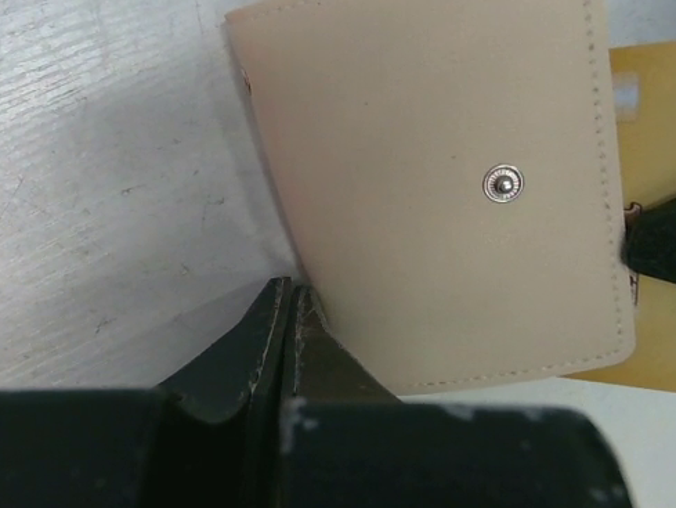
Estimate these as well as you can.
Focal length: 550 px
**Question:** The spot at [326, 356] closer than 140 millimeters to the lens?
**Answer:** Yep

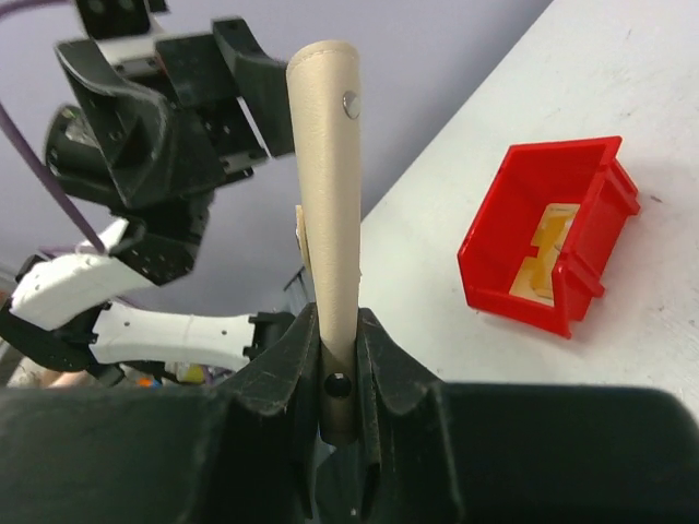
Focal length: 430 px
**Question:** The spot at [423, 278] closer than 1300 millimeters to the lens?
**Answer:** Yep

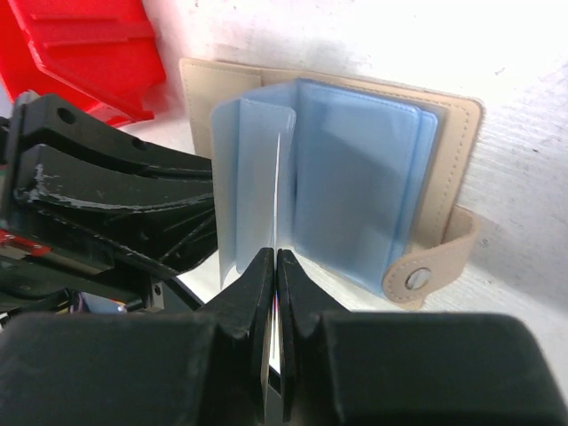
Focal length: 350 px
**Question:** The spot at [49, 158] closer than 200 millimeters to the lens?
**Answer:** Yep

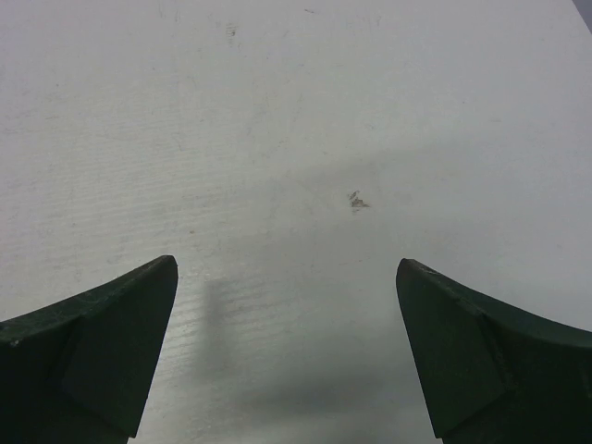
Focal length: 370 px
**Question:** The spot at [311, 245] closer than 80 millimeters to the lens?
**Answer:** Nope

